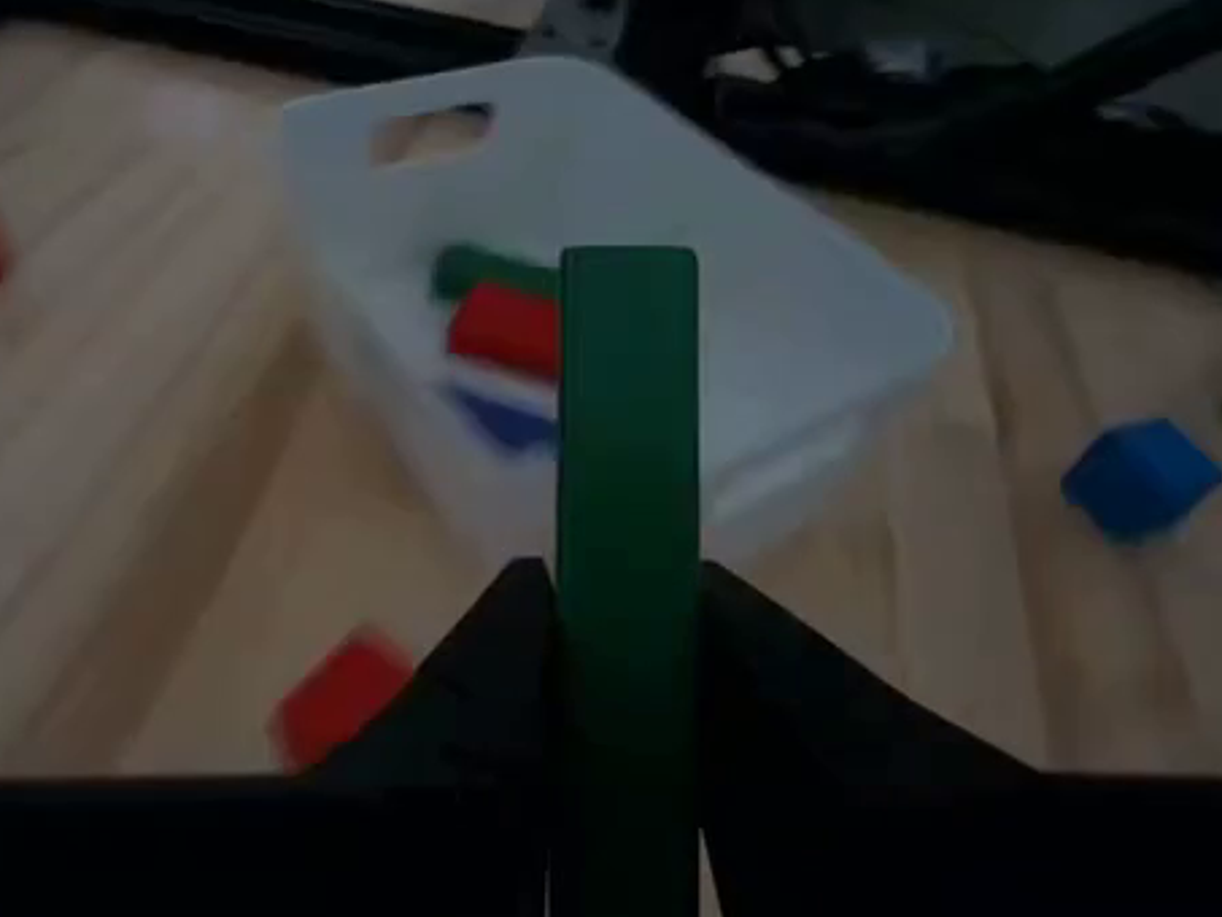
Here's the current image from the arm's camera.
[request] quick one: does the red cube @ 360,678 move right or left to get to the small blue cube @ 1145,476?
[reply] Right.
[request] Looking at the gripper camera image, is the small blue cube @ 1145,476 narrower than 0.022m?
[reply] No.
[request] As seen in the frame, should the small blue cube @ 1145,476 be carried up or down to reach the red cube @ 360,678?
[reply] Down.
